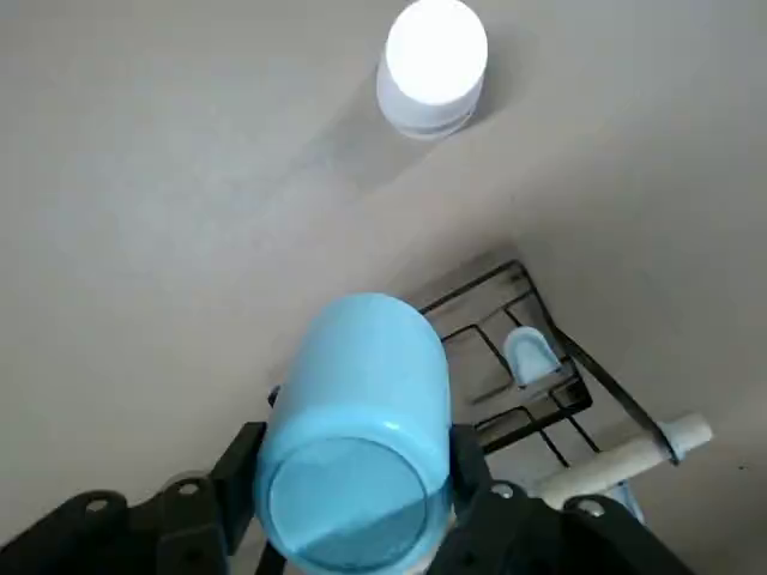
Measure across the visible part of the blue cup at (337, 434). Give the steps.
Actual span ≈ 4.8 cm
Opposite edges: (267, 434), (447, 434)
Span in pixels = 447 - 267 = 180 px
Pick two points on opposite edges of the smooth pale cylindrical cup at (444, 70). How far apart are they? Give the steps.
Actual span ≈ 5.9 cm
Opposite edges: (381, 58), (483, 78)
Span in pixels = sqrt((483 - 381)^2 + (78 - 58)^2) = 104 px
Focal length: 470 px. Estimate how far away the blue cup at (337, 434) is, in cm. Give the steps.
Distance = focal length * actual span / span in pixels = 470 * 4.8 / 180 = 12.5 cm
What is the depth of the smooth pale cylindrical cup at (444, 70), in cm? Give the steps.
Distance = focal length * actual span / span in pixels = 470 * 5.9 / 104 = 26.7 cm
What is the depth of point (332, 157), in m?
0.347
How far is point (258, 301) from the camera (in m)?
0.369
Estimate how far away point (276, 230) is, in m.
0.358
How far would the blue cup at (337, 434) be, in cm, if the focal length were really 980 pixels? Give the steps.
Distance = focal length * actual span / span in pixels = 980 * 4.8 / 180 = 26.1 cm
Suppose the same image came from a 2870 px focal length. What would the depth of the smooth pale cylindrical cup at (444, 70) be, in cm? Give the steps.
Distance = focal length * actual span / span in pixels = 2870 * 5.9 / 104 = 162.8 cm
